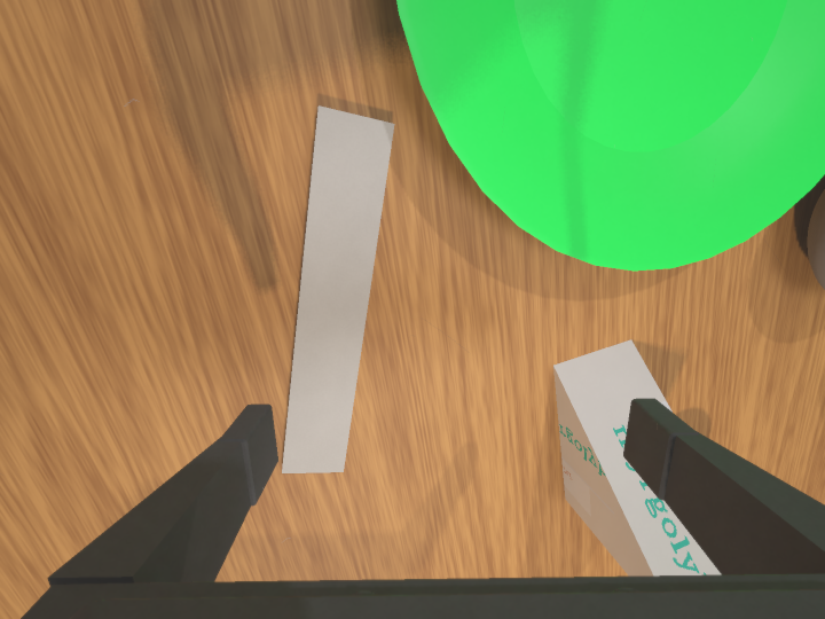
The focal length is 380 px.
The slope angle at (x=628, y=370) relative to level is 41 degrees.
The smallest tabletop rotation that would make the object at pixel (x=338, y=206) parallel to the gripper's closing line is 79 degrees.
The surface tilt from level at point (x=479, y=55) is 23 degrees.
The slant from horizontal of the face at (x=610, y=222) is 23 degrees.
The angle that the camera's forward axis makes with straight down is 22 degrees.
